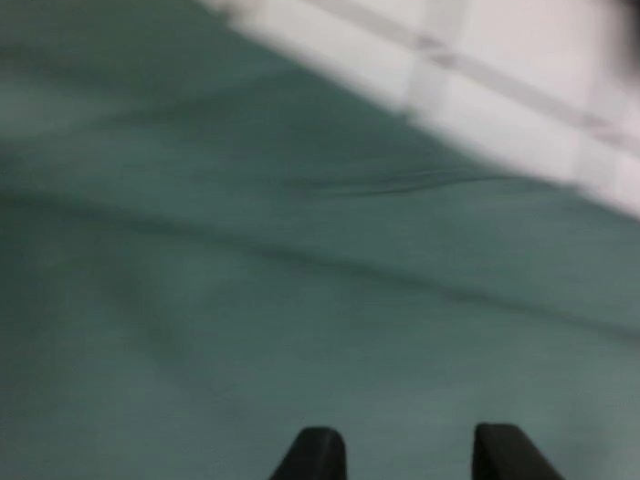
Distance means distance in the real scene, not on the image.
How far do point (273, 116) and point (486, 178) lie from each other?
0.208ft

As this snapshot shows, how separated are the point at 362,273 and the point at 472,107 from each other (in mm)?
60

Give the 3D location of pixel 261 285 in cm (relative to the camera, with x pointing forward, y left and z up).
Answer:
(22.0, 1.5, -1.2)

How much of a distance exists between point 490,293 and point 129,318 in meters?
0.100

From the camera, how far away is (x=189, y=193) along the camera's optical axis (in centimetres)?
22.0

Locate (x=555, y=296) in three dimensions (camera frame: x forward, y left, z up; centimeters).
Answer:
(23.9, -6.9, -1.7)

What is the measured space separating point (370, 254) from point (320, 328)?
0.081 feet

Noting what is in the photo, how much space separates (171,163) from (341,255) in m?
0.051

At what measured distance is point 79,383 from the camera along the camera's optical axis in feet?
0.676

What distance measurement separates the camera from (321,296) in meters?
0.224

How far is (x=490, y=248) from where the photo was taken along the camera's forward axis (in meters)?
0.236

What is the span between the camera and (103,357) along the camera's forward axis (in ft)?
0.683

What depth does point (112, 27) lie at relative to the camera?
0.735ft

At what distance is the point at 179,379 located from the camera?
213mm

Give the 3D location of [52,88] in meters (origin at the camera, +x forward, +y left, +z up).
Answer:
(0.218, 0.067, 0.038)

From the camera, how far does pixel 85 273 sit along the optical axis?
21.1 cm

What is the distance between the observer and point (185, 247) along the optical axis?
0.712 feet

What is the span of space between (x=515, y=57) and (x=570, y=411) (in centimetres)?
10.6
